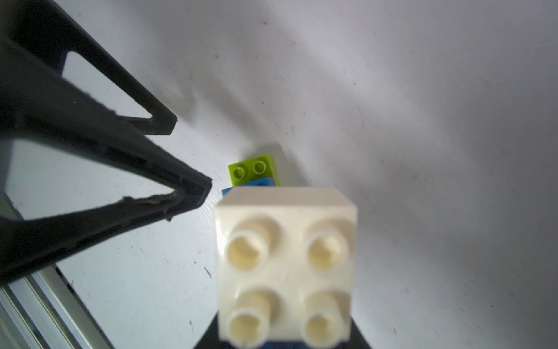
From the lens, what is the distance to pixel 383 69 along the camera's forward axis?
0.483ft

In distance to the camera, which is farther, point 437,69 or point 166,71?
point 166,71

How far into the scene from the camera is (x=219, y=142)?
16.3cm

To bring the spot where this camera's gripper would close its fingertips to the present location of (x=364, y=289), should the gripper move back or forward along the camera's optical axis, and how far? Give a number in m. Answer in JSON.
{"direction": "forward", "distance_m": 0.055}

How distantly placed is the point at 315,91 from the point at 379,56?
0.053 metres

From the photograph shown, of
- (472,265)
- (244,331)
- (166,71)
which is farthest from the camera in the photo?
(166,71)

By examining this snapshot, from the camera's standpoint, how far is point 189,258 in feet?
0.554

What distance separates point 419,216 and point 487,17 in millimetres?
141

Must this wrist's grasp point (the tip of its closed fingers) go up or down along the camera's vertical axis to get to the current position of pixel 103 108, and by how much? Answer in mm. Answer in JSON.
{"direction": "up", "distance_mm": 68}

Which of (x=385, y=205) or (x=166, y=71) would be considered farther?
(x=166, y=71)

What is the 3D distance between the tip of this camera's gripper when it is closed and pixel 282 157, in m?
0.088

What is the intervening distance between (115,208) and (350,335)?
92 millimetres

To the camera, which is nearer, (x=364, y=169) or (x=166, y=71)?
(x=364, y=169)

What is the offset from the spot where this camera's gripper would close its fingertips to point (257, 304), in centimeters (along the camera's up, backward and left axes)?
(1.6, 3.9, 0.7)

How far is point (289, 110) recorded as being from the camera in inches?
6.11

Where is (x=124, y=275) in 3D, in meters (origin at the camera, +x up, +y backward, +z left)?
(-0.086, -0.178, 0.141)

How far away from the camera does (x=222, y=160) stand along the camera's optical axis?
163 millimetres

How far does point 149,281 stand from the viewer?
0.572 feet

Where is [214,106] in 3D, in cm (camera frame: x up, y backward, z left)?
(5.2, -16.4, 5.4)

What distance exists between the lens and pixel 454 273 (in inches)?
5.59

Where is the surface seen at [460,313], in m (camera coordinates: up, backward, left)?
(-0.094, -0.142, -0.132)

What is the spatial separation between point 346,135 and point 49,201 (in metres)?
0.282

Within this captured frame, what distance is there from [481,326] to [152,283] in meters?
0.261

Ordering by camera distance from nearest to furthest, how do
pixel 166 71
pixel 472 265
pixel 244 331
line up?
pixel 244 331, pixel 472 265, pixel 166 71

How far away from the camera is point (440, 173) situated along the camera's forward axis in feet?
0.469

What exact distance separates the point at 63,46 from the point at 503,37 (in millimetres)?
264

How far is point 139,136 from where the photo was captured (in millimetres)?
65
